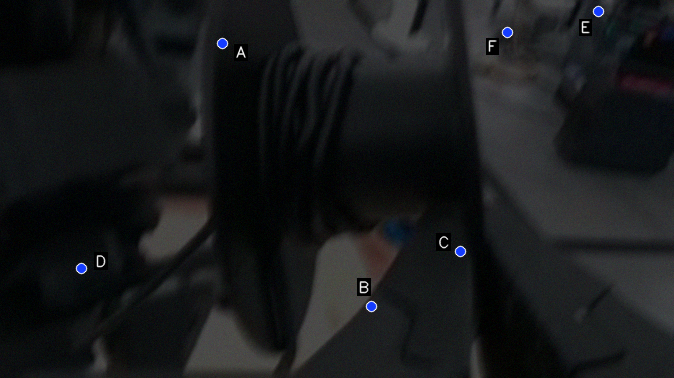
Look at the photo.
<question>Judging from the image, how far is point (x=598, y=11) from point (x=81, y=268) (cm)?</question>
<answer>Roughly 375 cm.</answer>
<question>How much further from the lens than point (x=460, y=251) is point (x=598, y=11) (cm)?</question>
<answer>Roughly 343 cm.</answer>
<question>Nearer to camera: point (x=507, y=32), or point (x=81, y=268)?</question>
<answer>Point (x=81, y=268).</answer>
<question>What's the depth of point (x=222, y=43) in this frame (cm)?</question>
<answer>Roughly 11 cm.</answer>
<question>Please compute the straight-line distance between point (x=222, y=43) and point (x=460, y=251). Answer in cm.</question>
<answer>Roughly 5 cm.</answer>
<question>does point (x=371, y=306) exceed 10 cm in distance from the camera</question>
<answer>Nope.</answer>
